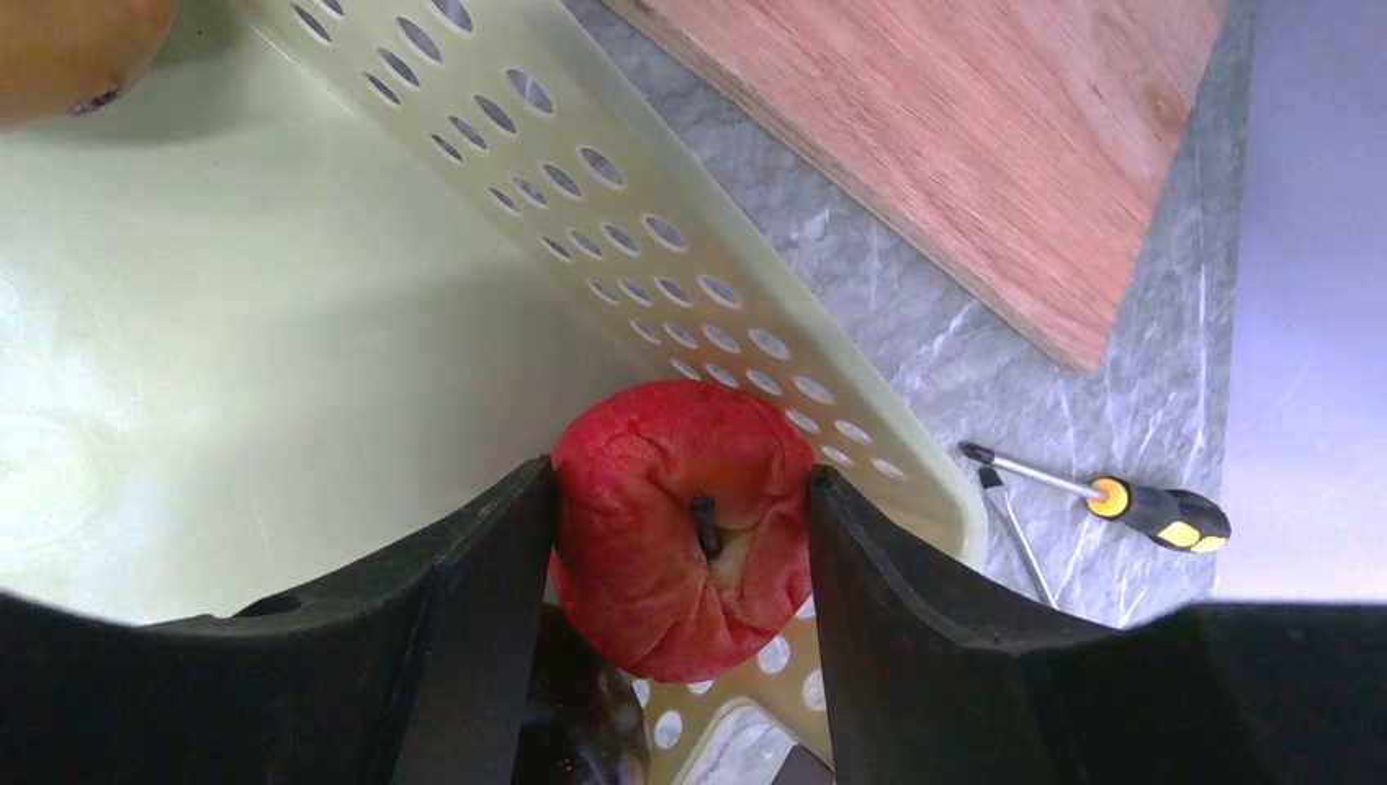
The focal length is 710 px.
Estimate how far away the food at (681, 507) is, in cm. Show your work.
True span ~ 6.0 cm
Edges: (677, 682), (684, 381)
Apparent span = sqrt((684 - 677)**2 + (682 - 381)**2) = 301 px
Distance = focal length * true span / apparent span = 710 * 6.0 / 301 = 14.2 cm
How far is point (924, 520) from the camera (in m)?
0.15
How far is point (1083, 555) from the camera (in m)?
0.34
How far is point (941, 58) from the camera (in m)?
0.22
